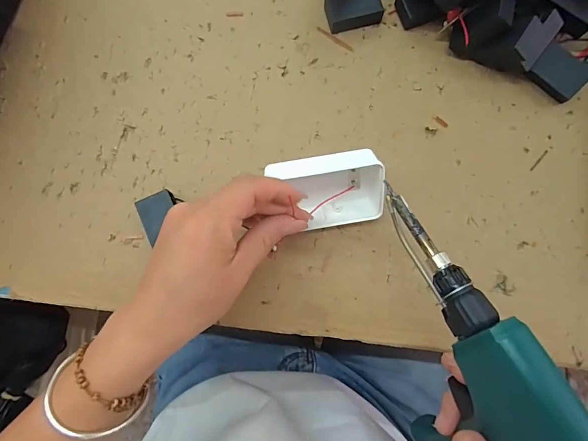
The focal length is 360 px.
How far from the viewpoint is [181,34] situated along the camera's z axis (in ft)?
1.114

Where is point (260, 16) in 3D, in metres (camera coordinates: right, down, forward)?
(-0.032, -0.195, 0.342)

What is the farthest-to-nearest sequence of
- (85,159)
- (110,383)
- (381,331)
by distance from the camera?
(85,159) > (381,331) > (110,383)

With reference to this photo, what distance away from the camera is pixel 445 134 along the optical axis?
314 millimetres

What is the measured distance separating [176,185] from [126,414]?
0.571 feet

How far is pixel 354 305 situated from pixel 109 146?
10.01 inches

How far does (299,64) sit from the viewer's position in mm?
331

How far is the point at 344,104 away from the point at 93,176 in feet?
0.757

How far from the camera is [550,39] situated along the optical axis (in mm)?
295

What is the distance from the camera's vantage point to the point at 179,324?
0.213 meters

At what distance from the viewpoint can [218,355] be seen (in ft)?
1.336

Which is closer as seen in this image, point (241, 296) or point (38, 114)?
point (241, 296)

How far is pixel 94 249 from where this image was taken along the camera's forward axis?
12.09 inches

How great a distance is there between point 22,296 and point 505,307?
393 mm

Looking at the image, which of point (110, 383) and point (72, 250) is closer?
point (110, 383)

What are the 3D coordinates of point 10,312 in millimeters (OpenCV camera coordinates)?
(-441, 143, 574)

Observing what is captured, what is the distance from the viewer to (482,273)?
0.967 feet

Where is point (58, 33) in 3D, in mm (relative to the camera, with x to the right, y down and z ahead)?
(-225, -179, 344)

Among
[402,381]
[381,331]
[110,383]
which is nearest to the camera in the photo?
[110,383]

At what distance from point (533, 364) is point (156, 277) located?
200 millimetres

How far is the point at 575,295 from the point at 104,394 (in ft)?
1.135

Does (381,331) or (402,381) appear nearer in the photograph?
(381,331)

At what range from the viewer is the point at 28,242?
310 mm
